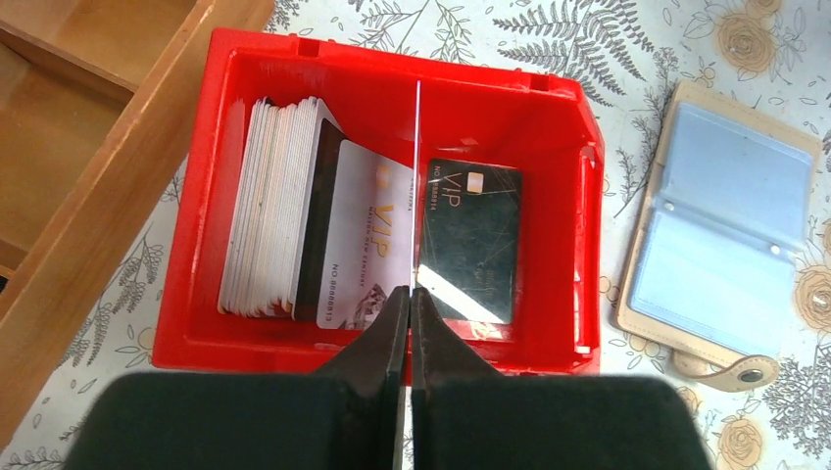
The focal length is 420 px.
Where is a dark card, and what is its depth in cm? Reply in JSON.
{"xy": [474, 191], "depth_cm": 23.3}
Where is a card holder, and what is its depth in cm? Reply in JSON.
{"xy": [719, 234], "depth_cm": 24.7}
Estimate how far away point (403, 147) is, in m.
0.207
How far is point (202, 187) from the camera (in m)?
0.143
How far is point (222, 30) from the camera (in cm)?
15.0
